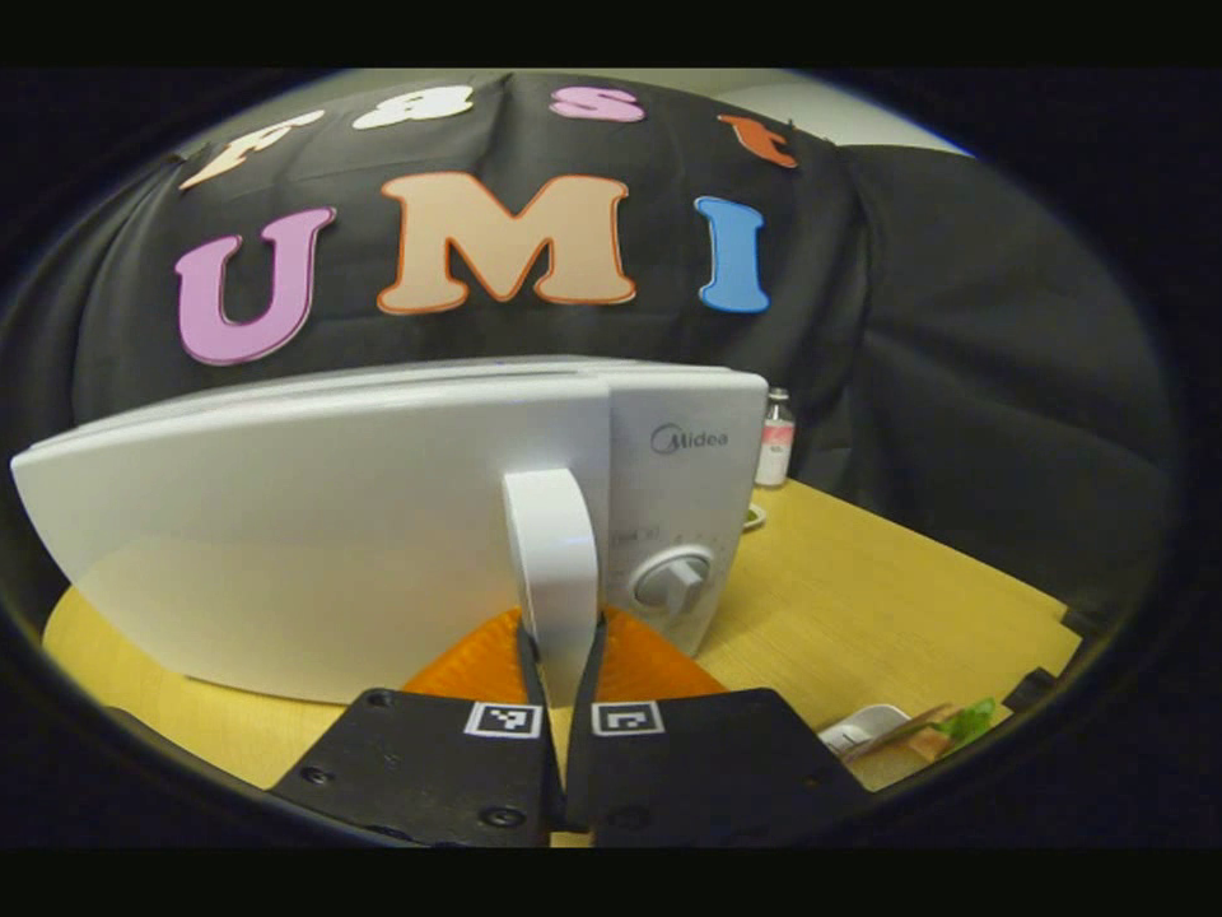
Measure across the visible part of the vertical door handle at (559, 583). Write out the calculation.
Physical size ≈ 2.2 cm
Edges: (520, 590), (598, 578)
Apparent size = √((598 − 520)² + (590 − 578)²) = 79 px
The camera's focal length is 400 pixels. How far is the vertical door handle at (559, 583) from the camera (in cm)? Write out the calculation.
Distance from the camera = focal length × physical size / apparent size = 400 × 2.2 / 79 = 11.1 cm
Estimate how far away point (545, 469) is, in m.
0.127
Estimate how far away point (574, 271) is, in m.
0.487
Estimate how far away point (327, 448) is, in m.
0.110
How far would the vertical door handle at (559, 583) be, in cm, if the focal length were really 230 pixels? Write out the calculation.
Distance from the camera = focal length × physical size / apparent size = 230 × 2.2 / 79 = 6.4 cm
